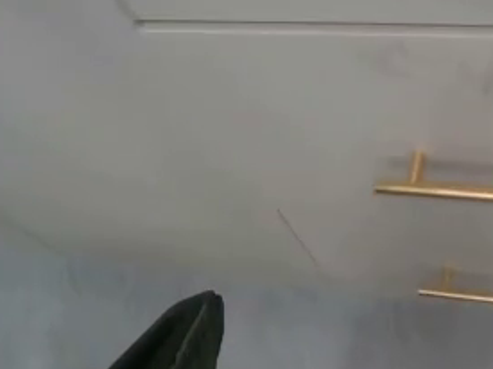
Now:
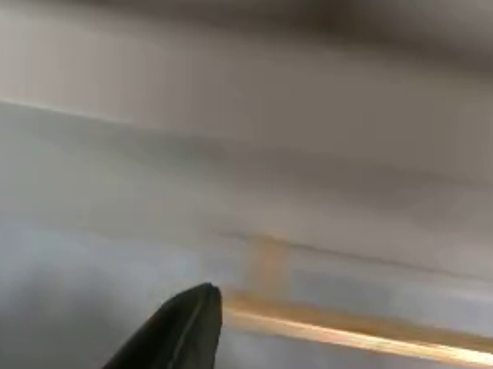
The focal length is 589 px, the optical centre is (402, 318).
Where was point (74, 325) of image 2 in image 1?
out of view
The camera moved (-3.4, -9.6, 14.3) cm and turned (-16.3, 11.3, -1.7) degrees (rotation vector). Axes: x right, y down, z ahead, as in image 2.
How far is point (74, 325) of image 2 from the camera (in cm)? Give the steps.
Match in image 1: out of view, so can't triangulate
Depth by eye ≈ 64.0 cm
